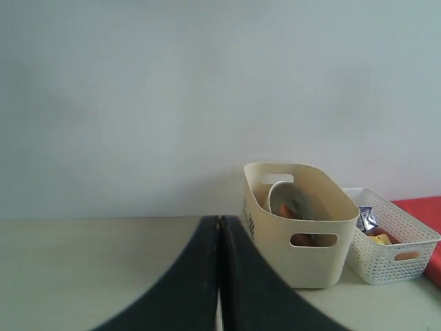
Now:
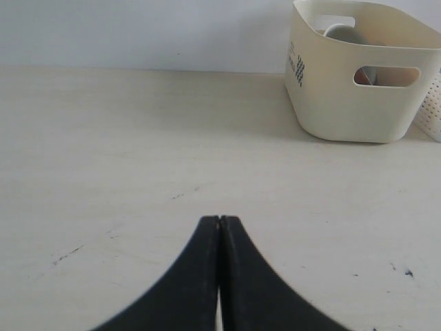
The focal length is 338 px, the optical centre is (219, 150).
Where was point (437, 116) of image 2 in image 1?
[363, 262]
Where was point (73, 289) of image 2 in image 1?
out of view
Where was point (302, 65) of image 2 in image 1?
[252, 224]
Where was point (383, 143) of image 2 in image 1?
[323, 288]
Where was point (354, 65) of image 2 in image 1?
[288, 232]
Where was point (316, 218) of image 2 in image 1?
out of view
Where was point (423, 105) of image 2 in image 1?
[351, 251]
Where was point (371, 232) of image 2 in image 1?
out of view
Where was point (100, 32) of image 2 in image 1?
[86, 190]
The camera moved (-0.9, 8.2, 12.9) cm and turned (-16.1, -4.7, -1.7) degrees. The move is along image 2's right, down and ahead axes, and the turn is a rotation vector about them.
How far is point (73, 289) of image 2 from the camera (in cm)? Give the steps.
In image 1: out of view, so can't triangulate
Estimated depth ≈ 28.0 cm
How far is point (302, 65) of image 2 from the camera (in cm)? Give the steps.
In image 1: (252, 224)
Lens distortion: small
Corrected for the turn = (252, 224) rotated by (16.1, 4.7, 1.7) degrees = (279, 129)
Disparity in y = 129 - 65 = 64 px
Pixels from centre = 129 - 150 = -21 px
Depth = (focal length × move down - pixels from centre × move ahead) / disparity = (338 × 8.2 - (-21) × 12.9) / 64 = (2771.6 - (-270.9)) / 64 = 3042.5 / 64 = 47.5 cm
